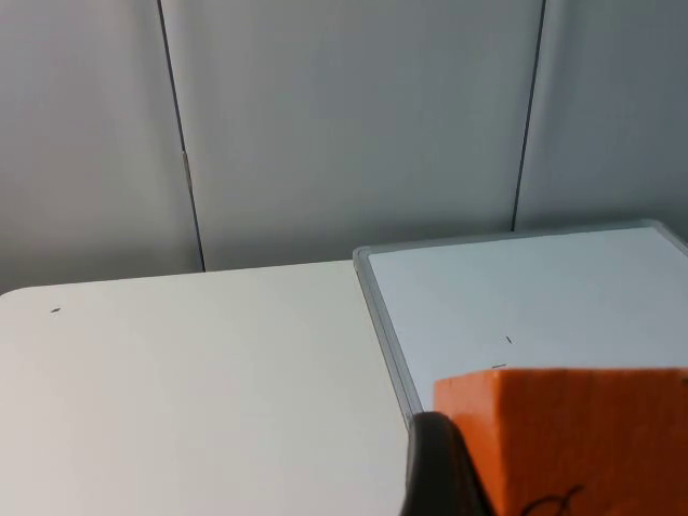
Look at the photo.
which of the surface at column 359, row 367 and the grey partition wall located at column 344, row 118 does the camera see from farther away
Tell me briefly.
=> That would be the grey partition wall located at column 344, row 118.
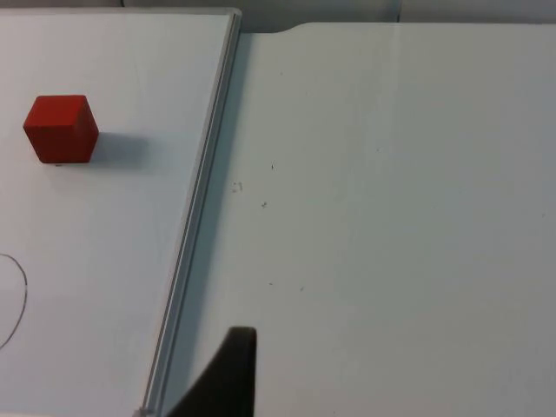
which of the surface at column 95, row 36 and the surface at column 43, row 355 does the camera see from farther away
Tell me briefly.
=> That would be the surface at column 95, row 36.
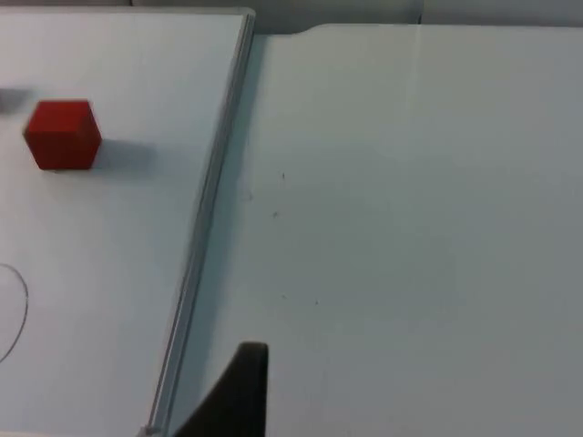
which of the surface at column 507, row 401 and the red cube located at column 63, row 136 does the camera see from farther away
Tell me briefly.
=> That would be the red cube located at column 63, row 136.
